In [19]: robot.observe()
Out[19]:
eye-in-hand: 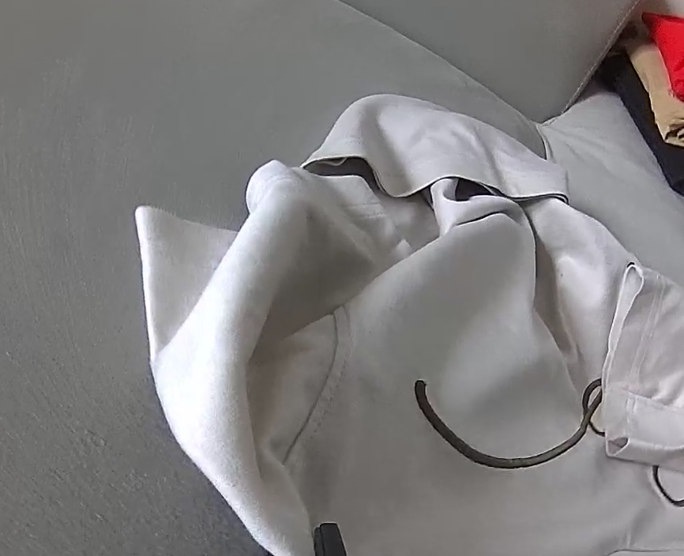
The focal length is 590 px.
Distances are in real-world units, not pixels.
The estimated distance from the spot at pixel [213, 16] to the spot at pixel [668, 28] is 51.2 centimeters.
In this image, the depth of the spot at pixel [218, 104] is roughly 33.0 centimeters.
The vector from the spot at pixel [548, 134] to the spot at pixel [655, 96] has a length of 12.9 centimeters.
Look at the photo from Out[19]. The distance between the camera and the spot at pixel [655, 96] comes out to 54.4 centimeters.
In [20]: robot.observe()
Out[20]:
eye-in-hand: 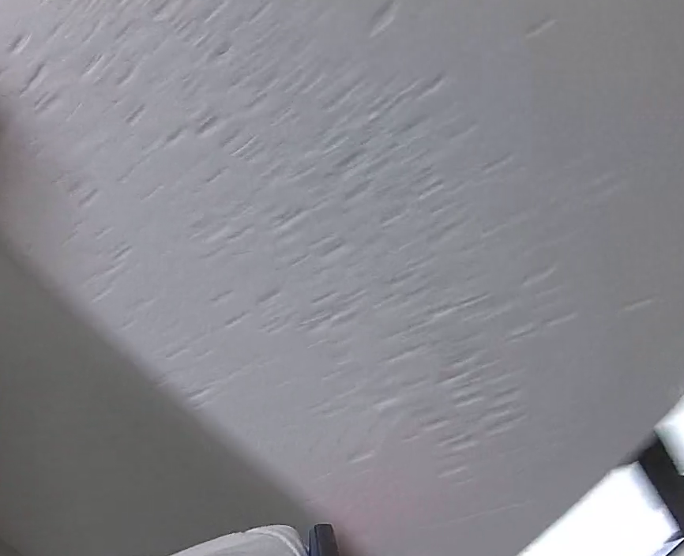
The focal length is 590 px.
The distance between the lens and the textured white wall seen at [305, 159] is 80.3 centimeters.
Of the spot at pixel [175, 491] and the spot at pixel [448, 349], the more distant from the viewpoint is the spot at pixel [448, 349].
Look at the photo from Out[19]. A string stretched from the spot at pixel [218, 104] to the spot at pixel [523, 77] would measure 36.2 centimeters.
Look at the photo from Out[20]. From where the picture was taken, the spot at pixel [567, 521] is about 117.1 centimeters away.
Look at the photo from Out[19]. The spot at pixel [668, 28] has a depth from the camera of 57.5 centimeters.
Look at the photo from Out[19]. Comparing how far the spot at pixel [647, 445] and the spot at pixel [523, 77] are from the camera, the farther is the spot at pixel [523, 77].
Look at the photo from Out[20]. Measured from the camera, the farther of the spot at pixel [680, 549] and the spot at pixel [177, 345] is the spot at pixel [680, 549].
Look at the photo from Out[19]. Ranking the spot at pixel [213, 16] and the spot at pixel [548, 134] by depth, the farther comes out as the spot at pixel [548, 134].
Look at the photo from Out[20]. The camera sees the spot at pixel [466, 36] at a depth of 80.3 centimeters.
